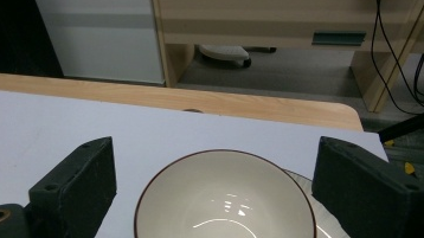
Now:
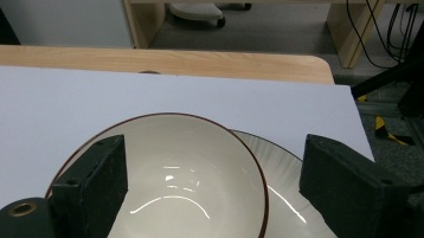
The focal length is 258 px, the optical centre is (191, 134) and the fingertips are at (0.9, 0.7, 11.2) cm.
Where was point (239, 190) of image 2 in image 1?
[287, 216]
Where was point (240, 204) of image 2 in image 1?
[287, 229]
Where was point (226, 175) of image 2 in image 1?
[274, 204]
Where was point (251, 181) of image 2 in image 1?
[298, 212]
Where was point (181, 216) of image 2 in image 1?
[232, 237]
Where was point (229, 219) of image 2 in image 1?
out of view
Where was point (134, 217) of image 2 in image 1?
[192, 234]
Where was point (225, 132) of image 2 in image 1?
[274, 167]
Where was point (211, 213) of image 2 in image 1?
[259, 237]
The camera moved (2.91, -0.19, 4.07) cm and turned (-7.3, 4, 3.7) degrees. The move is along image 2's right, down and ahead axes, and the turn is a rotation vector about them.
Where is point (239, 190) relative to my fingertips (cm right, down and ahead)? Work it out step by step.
Match in image 1: (287, 216)
Lens distortion: small
With the camera's turn undone = (287, 216) rotated by (7.3, -4, -3.7) degrees = (268, 174)
Shift in x = 268 − 239 = 29 px
Pixels from centre = 268 − 191 = 77 px
Depth = (focal length × move right − pixels from centre × move ahead) / shift = (258 × 2.91 − 77 × 4.07) / 29 = (750.78 − 313.39) / 29 = 437.39 / 29 = 15.1 cm
Right of the camera = (x − centre x) × depth / focal length = (239 − 191) × 15.1 / 258 = 2.8 cm
Down from the camera = (y − centre y) × depth / focal length = (190 − 134) × 15.1 / 258 = 3.3 cm
Offset = (right, down, depth) − fingertips = (2.8, 3.3, 15.1) − (0.9, 0.7, 11.2) = (1.9, 2.6, 3.9) cm
Between the fingers? no
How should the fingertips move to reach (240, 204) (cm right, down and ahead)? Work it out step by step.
Match in image 1: (287, 229)
Lens distortion: small
With the camera's turn undone = (287, 229) rotated by (7.3, -4, -3.7) degrees = (269, 186)
Shift in x = 269 − 240 = 29 px
Pixels from centre = 269 − 191 = 78 px
Depth = (focal length × move right − pixels from centre × move ahead) / shift = (258 × 2.91 − 78 × 4.07) / 29 = (750.78 − 317.46) / 29 = 433.32 / 29 = 14.9 cm
Right of the camera = (x − centre x) × depth / focal length = (240 − 191) × 14.9 / 258 = 2.8 cm
Down from the camera = (y − centre y) × depth / focal length = (204 − 134) × 14.9 / 258 = 4.0 cm
Offset = (right, down, depth) − fingertips = (2.8, 4.0, 14.9) − (0.9, 0.7, 11.2) = (1.9, 3.3, 3.7) cm
Between the fingers? no
